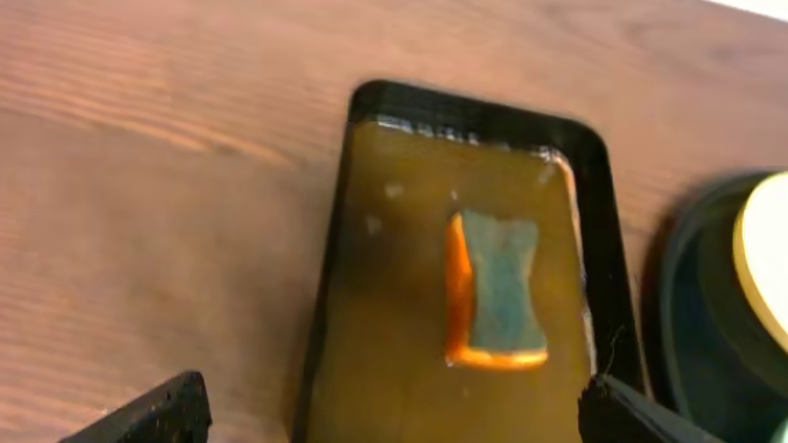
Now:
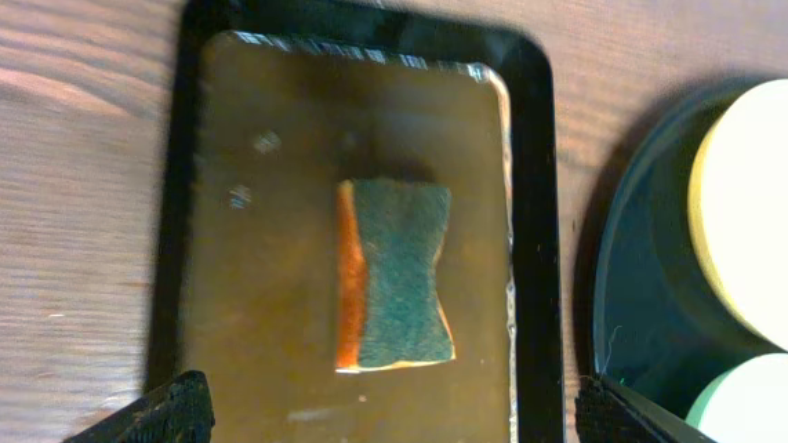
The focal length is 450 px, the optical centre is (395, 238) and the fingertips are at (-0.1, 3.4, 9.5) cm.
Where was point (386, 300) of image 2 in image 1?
[490, 298]
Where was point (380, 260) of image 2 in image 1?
[484, 268]
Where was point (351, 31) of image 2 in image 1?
[456, 120]
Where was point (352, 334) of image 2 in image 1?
[462, 326]
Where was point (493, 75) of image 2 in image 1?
[559, 155]
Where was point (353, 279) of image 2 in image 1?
[461, 287]
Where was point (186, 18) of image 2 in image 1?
[350, 107]
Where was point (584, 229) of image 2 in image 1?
[644, 279]
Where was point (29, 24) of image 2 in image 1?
[245, 111]
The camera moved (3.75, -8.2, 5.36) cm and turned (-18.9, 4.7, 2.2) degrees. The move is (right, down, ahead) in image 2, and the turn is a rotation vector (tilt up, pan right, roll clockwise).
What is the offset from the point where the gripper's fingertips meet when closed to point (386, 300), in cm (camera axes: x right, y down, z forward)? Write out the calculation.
Same point in image 1: (490, 298)
Lens distortion: small
Corrected for the turn = (490, 298) rotated by (18.9, -4.7, -2.2) degrees = (452, 145)
Parallax in y = 145 − 300 = -155 px
Pixels from centre = 145 − 238 = -93 px
Depth = (focal length × move down − pixels from centre × move ahead) ÷ parallax = (450 × (-8.2) − (-93) × 5.36) ÷ (-155) = (-3690 − (-498.48)) ÷ (-155) = -3191.52 ÷ (-155) = 20.6 cm
Right of the camera = (x − centre x) × depth ÷ focal length = (386 − 395) × 20.6 ÷ 450 = -0.4 cm
Down from the camera = (y − centre y) × depth ÷ focal length = (300 − 238) × 20.6 ÷ 450 = 2.8 cm
From the fingertips = (right, down, depth) − fingertips = (-0.4, 2.8, 20.6) − (-0.1, 3.4, 9.5) = (-0.3, -0.6, 11.1) cm
If I closed now, would that point be between the fingertips? no
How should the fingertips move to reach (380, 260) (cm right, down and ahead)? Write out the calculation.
Same point in image 1: (484, 268)
Lens distortion: small
Corrected for the turn = (484, 268) rotated by (18.9, -4.7, -2.2) degrees = (446, 114)
Parallax in y = 114 − 260 = -146 px
Pixels from centre = 114 − 238 = -124 px
Depth = (focal length × move down − pixels from centre × move ahead) ÷ parallax = (450 × (-8.2) − (-124) × 5.36) ÷ (-146) = (-3690 − (-664.64)) ÷ (-146) = -3025.36 ÷ (-146) = 20.7 cm
Right of the camera = (x − centre x) × depth ÷ focal length = (380 − 395) × 20.7 ÷ 450 = -0.7 cm
Down from the camera = (y − centre y) × depth ÷ focal length = (260 − 238) × 20.7 ÷ 450 = 1.0 cm
From the fingertips = (right, down, depth) − fingertips = (-0.7, 1.0, 20.7) − (-0.1, 3.4, 9.5) = (-0.6, -2.4, 11.2) cm
If I closed now, would that point be between the fingertips? no
